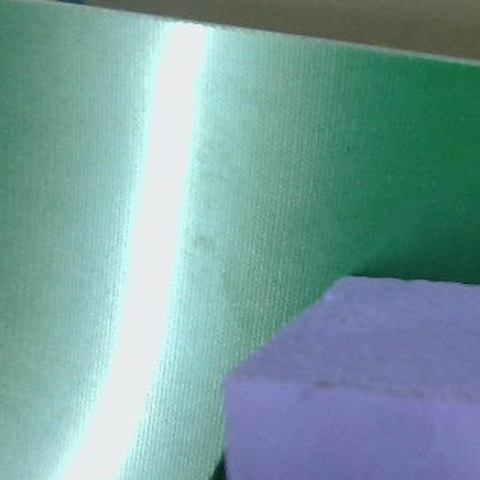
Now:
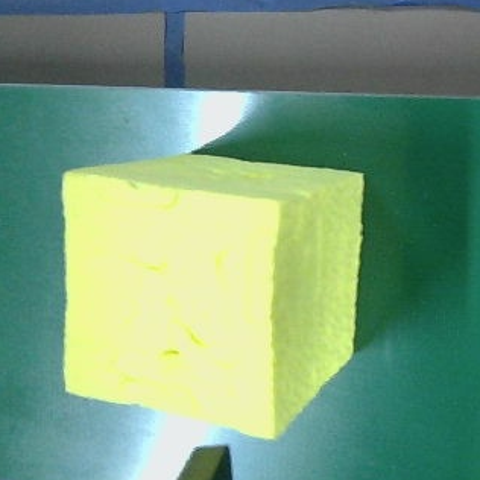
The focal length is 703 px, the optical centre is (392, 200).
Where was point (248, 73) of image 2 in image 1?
[169, 0]
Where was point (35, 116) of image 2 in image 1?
out of view
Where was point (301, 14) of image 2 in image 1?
out of view
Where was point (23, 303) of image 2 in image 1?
out of view
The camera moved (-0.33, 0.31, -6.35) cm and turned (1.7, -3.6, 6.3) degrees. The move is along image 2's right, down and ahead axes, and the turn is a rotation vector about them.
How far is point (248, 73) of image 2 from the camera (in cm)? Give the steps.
Same point in image 1: (169, 0)
Lens distortion: small
With the camera's turn undone = (169, 0) rotated by (-1.7, 3.6, -6.3) degrees = (199, 48)
Disparity in x = 199 - 248 = -49 px
Pixels from centre = 199 - 392 = -193 px
Depth = (focal length · move right - pixels from centre · move ahead) / disparity = (703 · (-0.33) - (-193) · (-6.35)) / (-49) = (-231.99 - 1225.55) / (-49) = -1457.54 / (-49) = 29.7 cm
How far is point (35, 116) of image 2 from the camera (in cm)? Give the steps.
Same point in image 1: out of view, so can't triangulate
Estimated depth ≈ 24.5 cm
